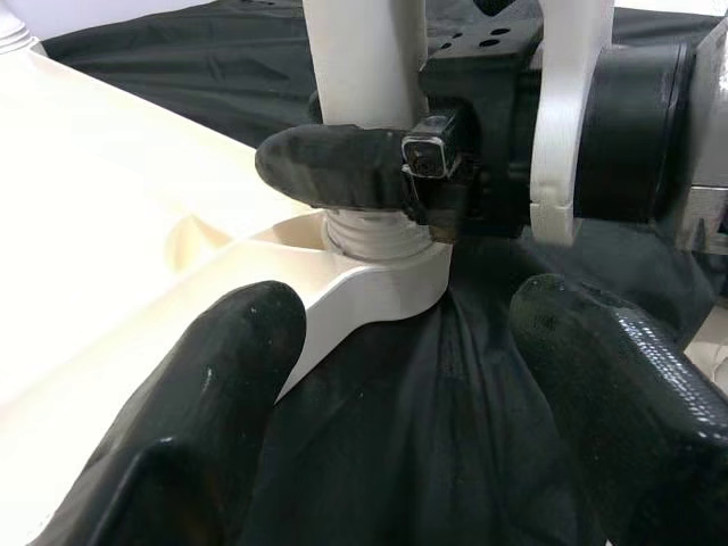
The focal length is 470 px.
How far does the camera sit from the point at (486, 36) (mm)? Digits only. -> 123
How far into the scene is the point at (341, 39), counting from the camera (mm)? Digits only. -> 138
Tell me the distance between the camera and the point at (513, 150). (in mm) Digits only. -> 115
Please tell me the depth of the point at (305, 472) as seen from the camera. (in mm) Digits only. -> 163
